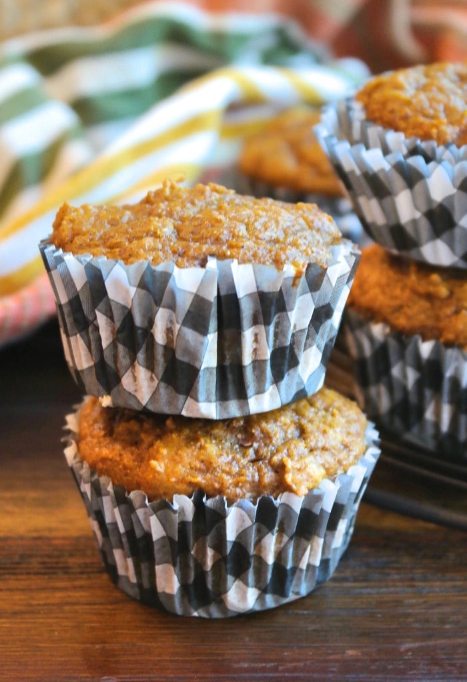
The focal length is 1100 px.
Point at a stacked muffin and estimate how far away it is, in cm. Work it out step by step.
Pixel: (211, 396)
Edge pixels: (177, 184), (245, 610)
Size in pixels = √((245 - 177)² + (610 - 184)²) = 431 px
Actual size ≈ 9.5 cm
Depth = focal length × actual size / size in pixels = 1100 × 9.5 / 431 = 24.2 cm
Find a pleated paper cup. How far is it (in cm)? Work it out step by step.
Pixel: (198, 330)
Edge pixels: (62, 330), (335, 330)
Size in pixels = 335 - 62 = 273 px
Actual size ≈ 5.8 cm
Depth = focal length × actual size / size in pixels = 1100 × 5.8 / 273 = 23.4 cm
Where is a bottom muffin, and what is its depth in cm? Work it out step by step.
Pixel: (237, 505)
Edge pixels: (87, 508), (363, 492)
Size in pixels = √((363 - 87)² + (508 - 492)²) = 276 px
Actual size ≈ 6.2 cm
Depth = focal length × actual size / size in pixels = 1100 × 6.2 / 276 = 24.7 cm
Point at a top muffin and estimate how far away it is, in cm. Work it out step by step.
Pixel: (198, 229)
Edge pixels: (53, 225), (339, 233)
Size in pixels = √((339 - 53)² + (233 - 225)²) = 286 px
Actual size ≈ 6.3 cm
Depth = focal length × actual size / size in pixels = 1100 × 6.3 / 286 = 24.2 cm
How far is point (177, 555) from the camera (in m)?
0.247
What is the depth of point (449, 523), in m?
0.275
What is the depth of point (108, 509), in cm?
24.9
